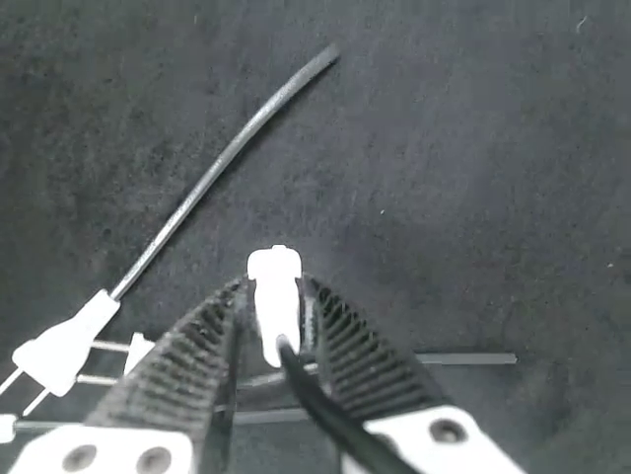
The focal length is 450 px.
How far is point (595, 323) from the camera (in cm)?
19.9
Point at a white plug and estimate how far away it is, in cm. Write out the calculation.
Position in the image: (274, 267)
Opposite edges: (255, 306), (299, 306)
Size in the image = 299 − 255 = 44 px
Real size ≈ 1.2 cm
Distance from the camera = focal length × real size / size in the image = 450 × 1.2 / 44 = 12.3 cm
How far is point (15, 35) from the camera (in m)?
0.16
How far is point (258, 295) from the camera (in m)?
0.12
